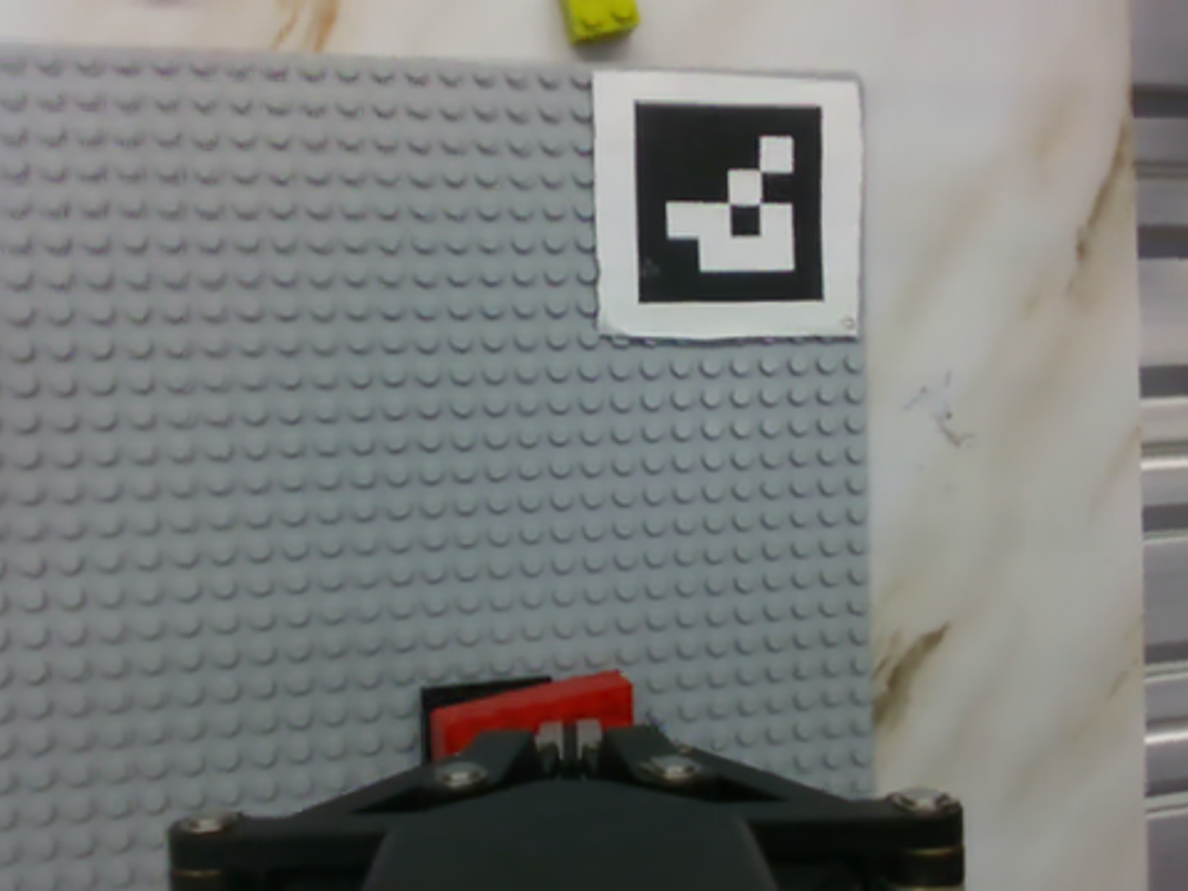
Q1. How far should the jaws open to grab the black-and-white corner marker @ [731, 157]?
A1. 7.0 cm

